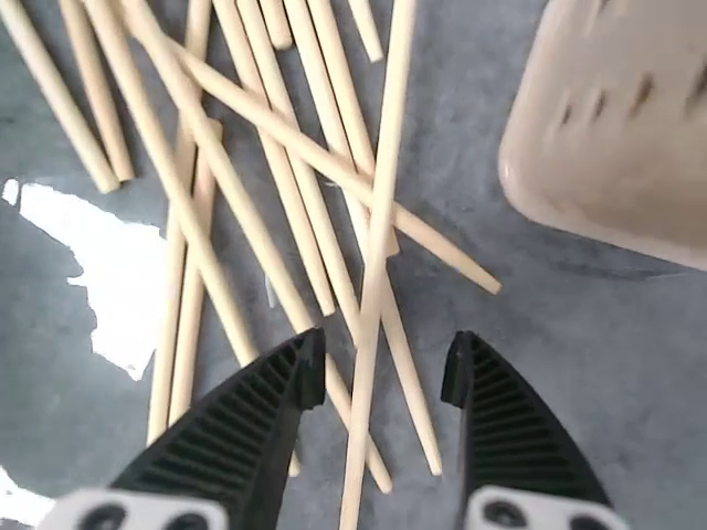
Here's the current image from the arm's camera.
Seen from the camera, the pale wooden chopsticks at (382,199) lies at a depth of 14.8 centimeters.
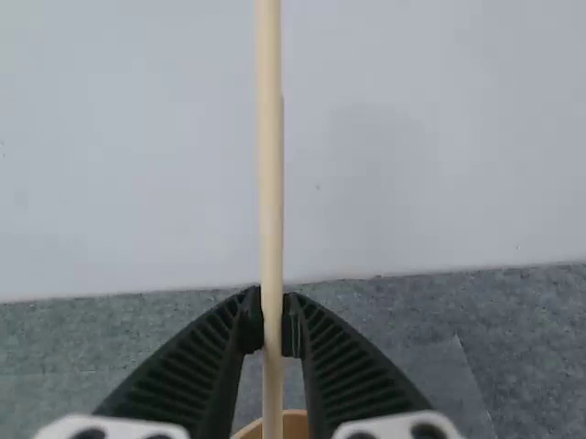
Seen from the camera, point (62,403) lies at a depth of 36.8 centimeters.
